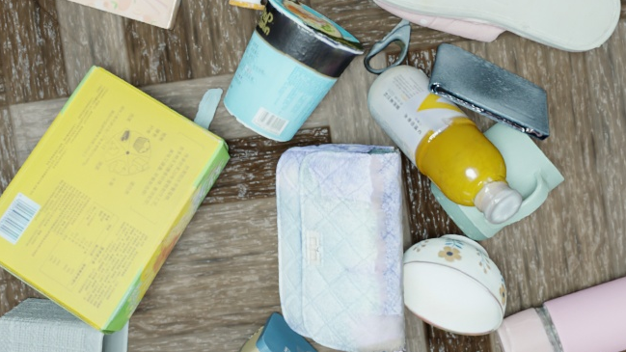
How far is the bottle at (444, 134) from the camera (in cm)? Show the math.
Endpoints: (377, 75), (515, 214)
Real size: about 18.3 cm
Size in pixels = sqrt((515 - 377)^2 + (214 - 75)^2) = 196 px
Focal length: about 890 px
Distance = focal length * real size / size in pixels = 890 * 18.3 / 196 = 83.1 cm
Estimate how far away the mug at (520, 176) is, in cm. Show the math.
Endpoints: (454, 222), (535, 143)
Real size: about 10.9 cm
Size in pixels = sqrt((535 - 454)^2 + (222 - 143)^2) = 113 px
Distance = focal length * real size / size in pixels = 890 * 10.9 / 113 = 85.8 cm
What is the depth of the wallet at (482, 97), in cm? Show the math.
Endpoints: (432, 66), (548, 121)
Real size: about 12.4 cm
Size in pixels = sqrt((548 - 432)^2 + (121 - 66)^2) = 128 px
Distance = focal length * real size / size in pixels = 890 * 12.4 / 128 = 86.2 cm
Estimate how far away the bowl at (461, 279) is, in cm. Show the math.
Endpoints: (402, 285), (505, 285)
Real size: about 10.2 cm
Size in pixels = 505 - 402 = 103 px
Distance = focal length * real size / size in pixels = 890 * 10.2 / 103 = 88.1 cm
